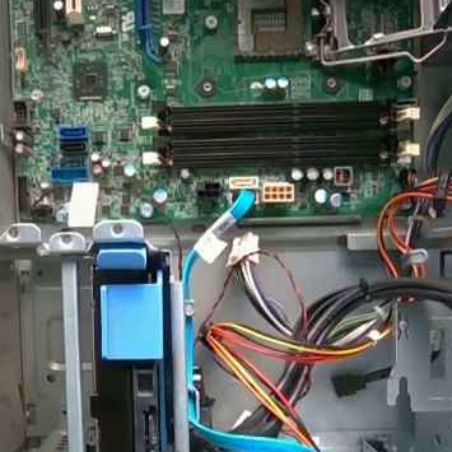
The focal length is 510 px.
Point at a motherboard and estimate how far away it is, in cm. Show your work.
Pixel: (176, 91)
Opposite edges: (14, 98), (414, 98)
Apparent size = 414 - 14 = 400 px
Physical size ≈ 24.2 cm
Depth = focal length * physical size / apparent size = 510 * 24.2 / 400 = 30.9 cm
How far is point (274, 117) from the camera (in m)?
0.299
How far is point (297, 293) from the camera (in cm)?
32.1
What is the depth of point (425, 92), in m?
0.309
